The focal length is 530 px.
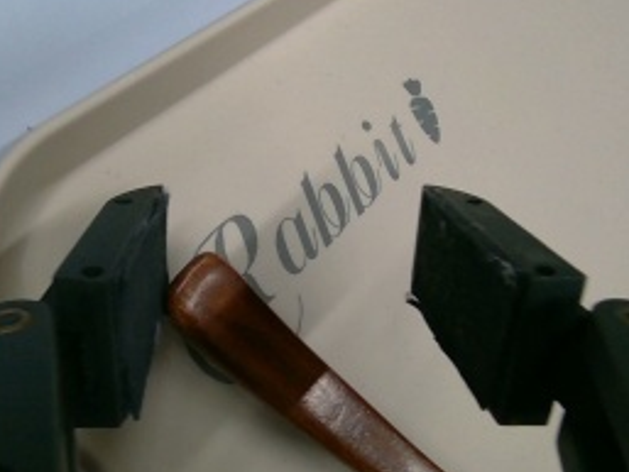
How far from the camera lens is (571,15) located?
20.3 centimetres

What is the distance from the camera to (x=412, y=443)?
12.0 cm

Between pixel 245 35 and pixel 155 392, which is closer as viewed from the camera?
pixel 155 392

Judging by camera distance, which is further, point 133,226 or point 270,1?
point 270,1

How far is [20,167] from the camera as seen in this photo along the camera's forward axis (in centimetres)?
9.3

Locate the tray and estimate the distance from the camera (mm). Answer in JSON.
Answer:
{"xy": [595, 118], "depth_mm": 193}

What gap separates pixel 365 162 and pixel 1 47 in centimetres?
9.1

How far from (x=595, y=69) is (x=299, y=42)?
0.120m

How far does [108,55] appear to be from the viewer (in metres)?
0.120

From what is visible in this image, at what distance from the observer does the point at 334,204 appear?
13.4 cm

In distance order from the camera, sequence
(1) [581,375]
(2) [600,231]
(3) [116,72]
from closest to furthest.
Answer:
(1) [581,375], (3) [116,72], (2) [600,231]

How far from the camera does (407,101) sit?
154mm

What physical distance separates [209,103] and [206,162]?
1.5 cm

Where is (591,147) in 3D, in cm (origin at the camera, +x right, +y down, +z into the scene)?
(9.2, -3.0, 18.8)

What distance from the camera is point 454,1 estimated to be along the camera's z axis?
175mm

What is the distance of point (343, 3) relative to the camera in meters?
0.153

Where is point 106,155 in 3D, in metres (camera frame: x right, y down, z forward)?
(-0.045, -0.017, 0.109)

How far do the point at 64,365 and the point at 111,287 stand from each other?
1.1cm
